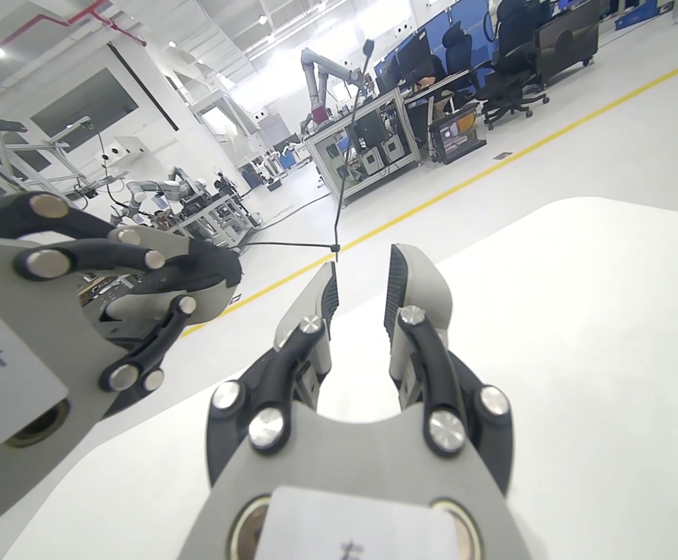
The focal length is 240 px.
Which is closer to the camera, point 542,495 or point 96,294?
point 542,495

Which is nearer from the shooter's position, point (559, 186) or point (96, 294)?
point (559, 186)

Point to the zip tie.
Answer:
(347, 159)

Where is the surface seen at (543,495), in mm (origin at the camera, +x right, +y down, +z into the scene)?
(129, 164, 166)

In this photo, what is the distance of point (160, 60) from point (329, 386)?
7.716 m

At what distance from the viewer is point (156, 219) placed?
12.018 feet

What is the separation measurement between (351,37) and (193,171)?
525.5cm

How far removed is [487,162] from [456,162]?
1.366 feet

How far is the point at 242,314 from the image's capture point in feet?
7.107

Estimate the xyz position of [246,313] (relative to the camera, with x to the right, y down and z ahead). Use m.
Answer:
(-1.031, 0.462, 2.145)

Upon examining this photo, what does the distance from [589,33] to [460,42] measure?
1.630 metres

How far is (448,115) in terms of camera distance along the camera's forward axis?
100.28 inches

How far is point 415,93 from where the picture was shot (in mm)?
2710

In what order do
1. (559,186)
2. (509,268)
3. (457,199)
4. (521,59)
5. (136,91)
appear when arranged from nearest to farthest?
(509,268)
(559,186)
(457,199)
(521,59)
(136,91)

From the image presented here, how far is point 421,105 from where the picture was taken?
8.939ft

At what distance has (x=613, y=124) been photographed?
1765 millimetres

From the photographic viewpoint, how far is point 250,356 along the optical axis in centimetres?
161.9

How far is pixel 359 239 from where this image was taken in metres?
2.228
